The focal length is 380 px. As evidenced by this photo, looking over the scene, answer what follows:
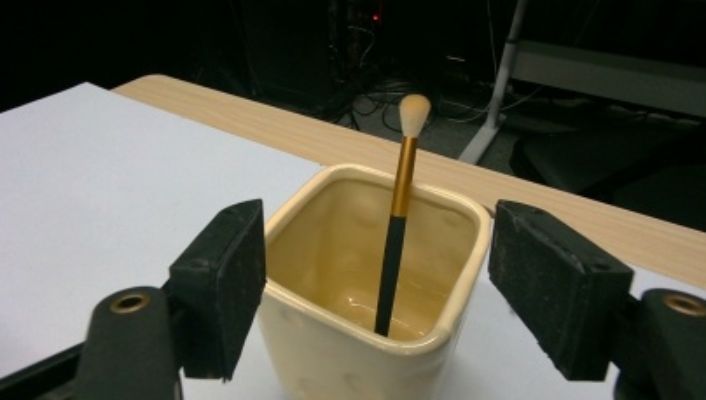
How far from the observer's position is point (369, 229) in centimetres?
20.1

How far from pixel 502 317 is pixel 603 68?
4.493 feet

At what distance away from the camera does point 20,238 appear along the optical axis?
0.297 m

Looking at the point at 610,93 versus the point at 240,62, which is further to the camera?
the point at 240,62

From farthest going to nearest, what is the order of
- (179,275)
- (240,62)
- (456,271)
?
(240,62) > (456,271) > (179,275)

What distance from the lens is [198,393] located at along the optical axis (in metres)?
0.206

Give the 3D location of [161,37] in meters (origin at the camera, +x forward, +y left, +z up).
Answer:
(1.398, 0.715, 0.608)

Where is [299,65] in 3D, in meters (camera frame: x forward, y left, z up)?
(1.553, 0.219, 0.552)

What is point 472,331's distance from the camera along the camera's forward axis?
0.236 metres

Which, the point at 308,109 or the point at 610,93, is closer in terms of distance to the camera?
the point at 610,93

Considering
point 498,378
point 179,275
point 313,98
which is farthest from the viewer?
point 313,98

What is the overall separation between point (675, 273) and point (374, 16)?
185.9 centimetres

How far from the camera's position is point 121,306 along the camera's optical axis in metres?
0.063

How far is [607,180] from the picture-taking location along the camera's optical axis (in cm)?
52.2

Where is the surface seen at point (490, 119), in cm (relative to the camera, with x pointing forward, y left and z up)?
(157.9, -56.6, 33.2)

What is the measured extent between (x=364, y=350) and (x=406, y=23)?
1.946 metres

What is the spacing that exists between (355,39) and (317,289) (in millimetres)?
1830

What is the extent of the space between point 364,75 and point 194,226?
169.6 cm

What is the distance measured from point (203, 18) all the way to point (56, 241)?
1.250 metres

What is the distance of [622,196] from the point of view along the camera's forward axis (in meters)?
0.641

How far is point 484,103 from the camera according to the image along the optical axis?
1801 mm

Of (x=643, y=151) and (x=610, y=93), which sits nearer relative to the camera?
(x=643, y=151)

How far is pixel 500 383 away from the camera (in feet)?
0.693
